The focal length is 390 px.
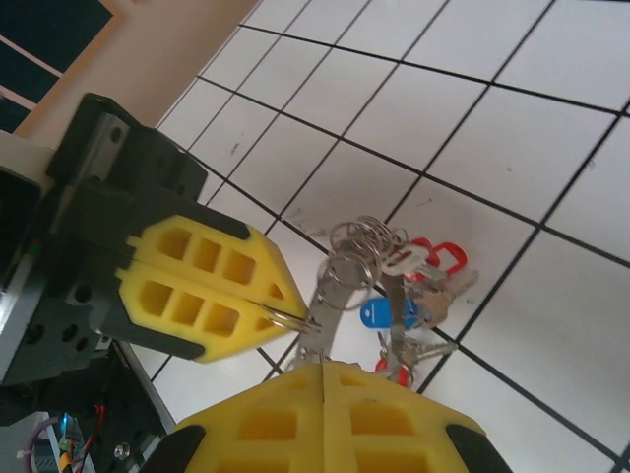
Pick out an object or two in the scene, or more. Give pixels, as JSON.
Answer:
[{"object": "coloured keys", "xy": [404, 296]}]

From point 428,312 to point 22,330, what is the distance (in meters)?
0.222

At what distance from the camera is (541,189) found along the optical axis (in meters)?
0.275

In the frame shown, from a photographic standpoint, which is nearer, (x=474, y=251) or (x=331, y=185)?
(x=474, y=251)

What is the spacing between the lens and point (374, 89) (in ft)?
1.288

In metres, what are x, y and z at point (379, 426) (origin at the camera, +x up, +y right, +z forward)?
(-0.034, 0.012, 0.072)

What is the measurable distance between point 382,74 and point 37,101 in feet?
1.470

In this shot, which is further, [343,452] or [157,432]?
[157,432]

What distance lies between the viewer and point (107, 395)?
372 mm

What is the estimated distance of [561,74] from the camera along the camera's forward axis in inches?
11.99

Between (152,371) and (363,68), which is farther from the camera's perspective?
(363,68)

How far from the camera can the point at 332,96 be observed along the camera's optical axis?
41.7 centimetres

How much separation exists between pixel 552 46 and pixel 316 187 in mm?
231

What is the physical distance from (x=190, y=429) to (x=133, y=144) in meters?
0.129

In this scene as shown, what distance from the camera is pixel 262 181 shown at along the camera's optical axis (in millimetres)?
412

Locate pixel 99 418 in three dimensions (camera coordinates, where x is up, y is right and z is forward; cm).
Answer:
(-16.7, -20.3, 36.3)

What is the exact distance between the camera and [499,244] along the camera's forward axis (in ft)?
0.896

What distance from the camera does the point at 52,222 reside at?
0.125 m
